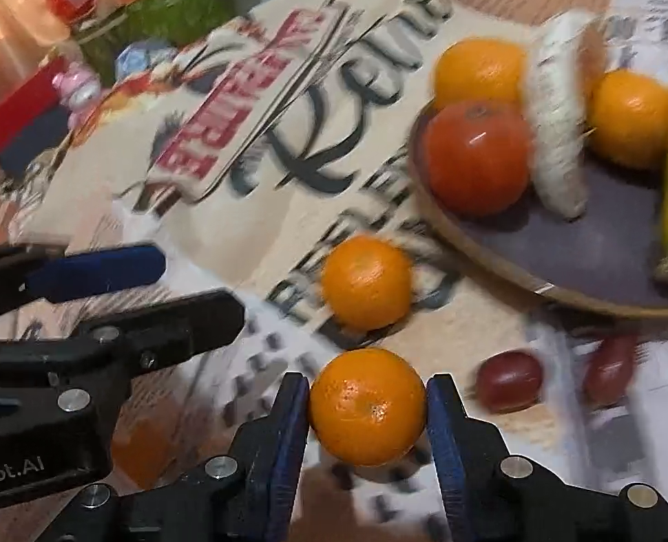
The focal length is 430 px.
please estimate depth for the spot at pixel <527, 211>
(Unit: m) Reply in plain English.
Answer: Relative to the camera, the spot at pixel <527, 211> sits at a depth of 0.179 meters.
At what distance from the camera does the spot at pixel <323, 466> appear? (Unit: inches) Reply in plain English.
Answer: The depth of the spot at pixel <323, 466> is 5.3 inches.
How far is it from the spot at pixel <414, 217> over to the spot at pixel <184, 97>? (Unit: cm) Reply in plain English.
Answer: From the spot at pixel <414, 217> to the spot at pixel <184, 97> it is 22.2 centimeters.
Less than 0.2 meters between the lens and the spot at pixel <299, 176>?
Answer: nope
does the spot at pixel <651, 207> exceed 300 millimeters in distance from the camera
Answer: nope
